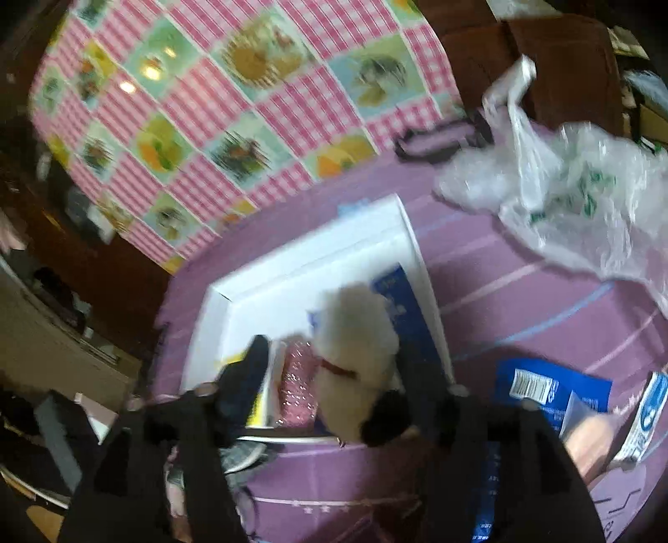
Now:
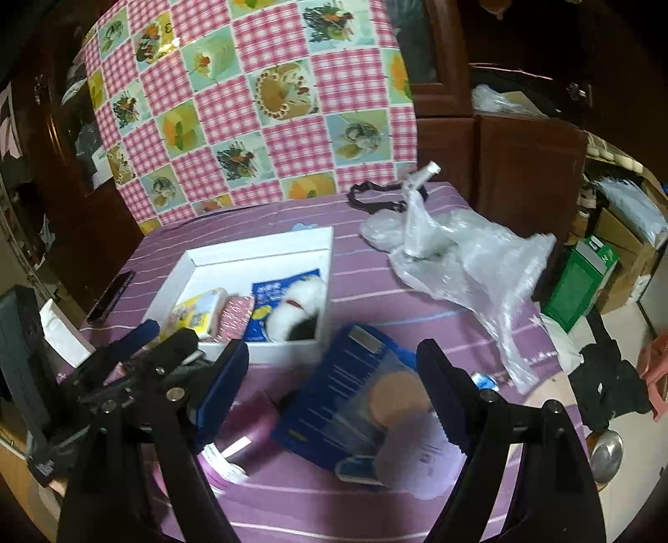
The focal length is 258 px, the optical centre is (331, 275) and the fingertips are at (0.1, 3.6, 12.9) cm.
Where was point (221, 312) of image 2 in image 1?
[280, 378]
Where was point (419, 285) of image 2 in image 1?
[569, 258]
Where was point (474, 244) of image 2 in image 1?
[628, 176]
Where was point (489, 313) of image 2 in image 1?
[662, 280]
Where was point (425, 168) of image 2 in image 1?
[516, 71]
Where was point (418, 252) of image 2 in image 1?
[539, 204]
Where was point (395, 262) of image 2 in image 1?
[514, 225]
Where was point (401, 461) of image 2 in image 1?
out of view
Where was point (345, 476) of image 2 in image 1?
out of view
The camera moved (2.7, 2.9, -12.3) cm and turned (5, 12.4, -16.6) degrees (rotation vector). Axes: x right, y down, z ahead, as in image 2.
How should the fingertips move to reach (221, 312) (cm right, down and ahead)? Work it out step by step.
Same point in image 1: (280, 378)
Lens distortion: small
Corrected for the turn = (280, 378) rotated by (-5, -12.4, 16.6) degrees = (180, 385)
Shift in y = 385 - 312 = 73 px
Pixels from centre = 385 - 275 = 110 px
Depth = (focal length * move down - pixels from centre * move ahead) / shift = (258 * 2.9 - 110 * (-12.3)) / 73 = (748.2 - (-1353)) / 73 = 2101.2 / 73 = 28.8 cm
Right of the camera ~ -13.3 cm
Down from the camera ~ 4.4 cm
From the fingertips = (right, down, depth) - fingertips = (-13.3, 4.4, 28.8) - (0.1, 3.6, 12.9) = (-13.4, 0.8, 15.9) cm
Between the fingers? no
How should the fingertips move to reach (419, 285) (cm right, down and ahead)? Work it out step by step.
Same point in image 1: (569, 258)
Lens distortion: too large to triangulate
Depth by eye ~ 25.5 cm
Right of the camera ~ 9.2 cm
Down from the camera ~ 1.0 cm
From the fingertips = (right, down, depth) - fingertips = (9.2, 1.0, 25.5) - (0.1, 3.6, 12.9) = (9.1, -2.6, 12.6) cm
Between the fingers? no
